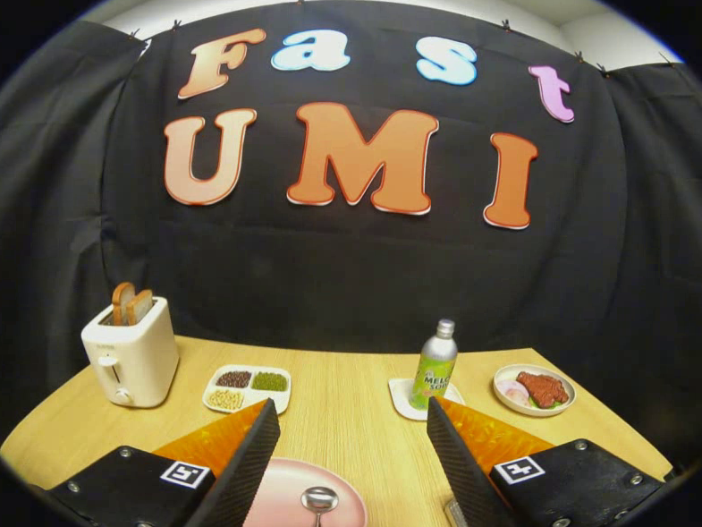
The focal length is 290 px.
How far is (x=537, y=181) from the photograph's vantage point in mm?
675

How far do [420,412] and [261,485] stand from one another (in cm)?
30.6

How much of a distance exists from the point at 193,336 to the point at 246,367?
0.373 metres

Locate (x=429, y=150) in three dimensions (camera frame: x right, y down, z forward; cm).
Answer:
(19.3, -32.4, 66.2)

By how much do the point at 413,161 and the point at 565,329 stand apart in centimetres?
77.3

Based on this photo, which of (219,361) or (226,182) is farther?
(226,182)

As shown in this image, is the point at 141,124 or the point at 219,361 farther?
the point at 141,124

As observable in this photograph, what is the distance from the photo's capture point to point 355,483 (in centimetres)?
27.8

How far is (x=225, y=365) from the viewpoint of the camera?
0.517 m

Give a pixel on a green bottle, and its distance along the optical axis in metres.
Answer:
(434, 367), 0.424 metres

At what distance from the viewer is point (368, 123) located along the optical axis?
64.4 cm

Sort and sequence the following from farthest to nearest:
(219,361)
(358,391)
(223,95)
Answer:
1. (223,95)
2. (219,361)
3. (358,391)

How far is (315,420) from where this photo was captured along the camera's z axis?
41.5cm

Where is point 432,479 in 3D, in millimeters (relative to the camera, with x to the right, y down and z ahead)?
(112, 334, 282)

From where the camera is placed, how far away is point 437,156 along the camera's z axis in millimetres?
665

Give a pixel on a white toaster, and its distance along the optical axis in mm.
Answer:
(130, 362), 326 mm

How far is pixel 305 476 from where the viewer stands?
27.2 centimetres

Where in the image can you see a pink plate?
[282,522]

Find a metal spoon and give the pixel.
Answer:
(317, 522)

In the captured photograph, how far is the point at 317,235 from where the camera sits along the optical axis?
708 millimetres

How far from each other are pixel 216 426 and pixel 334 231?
2.068 ft
